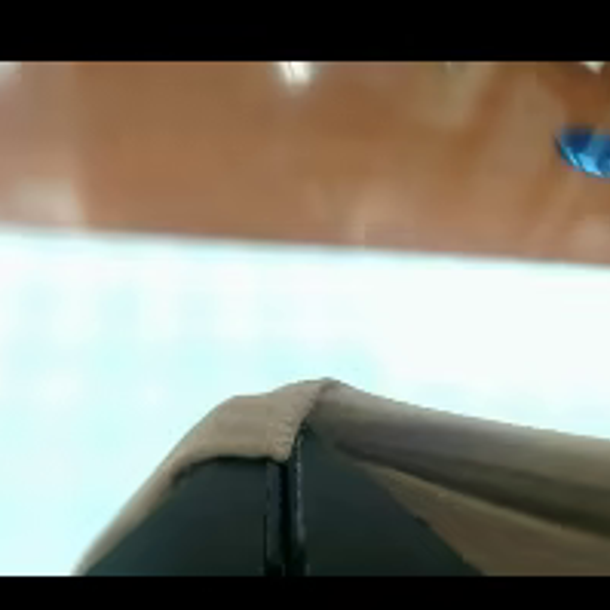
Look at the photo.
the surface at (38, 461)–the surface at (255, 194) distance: 14.7 inches
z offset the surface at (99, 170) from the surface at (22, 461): 8.6 inches
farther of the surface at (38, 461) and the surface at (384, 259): the surface at (384, 259)
